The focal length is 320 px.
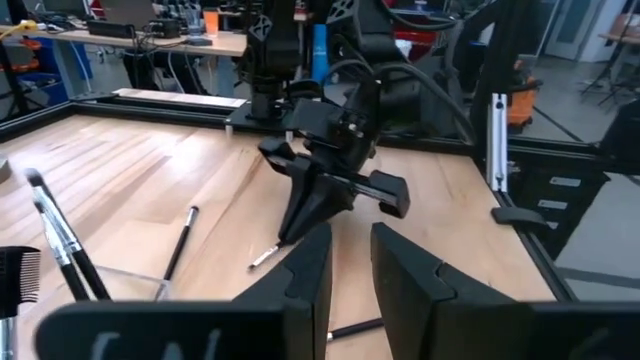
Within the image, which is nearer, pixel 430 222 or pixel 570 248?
pixel 430 222

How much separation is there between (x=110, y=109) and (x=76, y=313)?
0.68 m

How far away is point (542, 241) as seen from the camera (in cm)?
38.5

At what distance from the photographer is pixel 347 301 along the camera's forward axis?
273 millimetres

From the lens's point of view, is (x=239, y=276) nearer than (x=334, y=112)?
Yes

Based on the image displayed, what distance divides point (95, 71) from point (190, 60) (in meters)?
1.68

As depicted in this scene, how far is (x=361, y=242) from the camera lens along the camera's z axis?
1.112ft

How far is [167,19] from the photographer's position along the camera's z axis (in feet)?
6.02

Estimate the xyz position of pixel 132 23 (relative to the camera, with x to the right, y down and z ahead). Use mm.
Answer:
(-1140, -956, 1924)

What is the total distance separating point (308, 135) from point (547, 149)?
0.45 m

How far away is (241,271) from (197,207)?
115 mm

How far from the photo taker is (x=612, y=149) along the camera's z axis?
0.53 meters

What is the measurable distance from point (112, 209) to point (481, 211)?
438mm

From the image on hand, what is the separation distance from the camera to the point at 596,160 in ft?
1.71

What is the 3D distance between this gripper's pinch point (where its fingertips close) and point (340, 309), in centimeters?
17.8

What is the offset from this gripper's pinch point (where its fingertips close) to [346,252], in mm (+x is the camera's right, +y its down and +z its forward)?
(14, 51, 216)

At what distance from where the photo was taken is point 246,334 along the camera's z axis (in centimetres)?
3.5

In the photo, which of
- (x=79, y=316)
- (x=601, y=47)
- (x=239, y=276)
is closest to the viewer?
(x=79, y=316)

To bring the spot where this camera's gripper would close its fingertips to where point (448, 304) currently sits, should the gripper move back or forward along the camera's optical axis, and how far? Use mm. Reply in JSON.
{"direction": "back", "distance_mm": 52}

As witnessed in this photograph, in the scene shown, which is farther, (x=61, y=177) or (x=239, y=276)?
(x=61, y=177)

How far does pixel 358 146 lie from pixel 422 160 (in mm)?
230

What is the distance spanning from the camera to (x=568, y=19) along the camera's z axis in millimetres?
4116

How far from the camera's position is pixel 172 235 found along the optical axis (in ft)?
1.09

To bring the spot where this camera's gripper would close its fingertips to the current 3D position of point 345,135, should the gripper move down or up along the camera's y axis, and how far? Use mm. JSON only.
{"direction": "up", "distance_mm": 66}

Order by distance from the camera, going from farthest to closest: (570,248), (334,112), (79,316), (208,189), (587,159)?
1. (570,248)
2. (587,159)
3. (208,189)
4. (334,112)
5. (79,316)

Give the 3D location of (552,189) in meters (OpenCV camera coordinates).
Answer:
(0.388, 0.011, 0.541)

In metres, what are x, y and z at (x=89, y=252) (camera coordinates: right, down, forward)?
(-0.220, 0.066, 0.303)
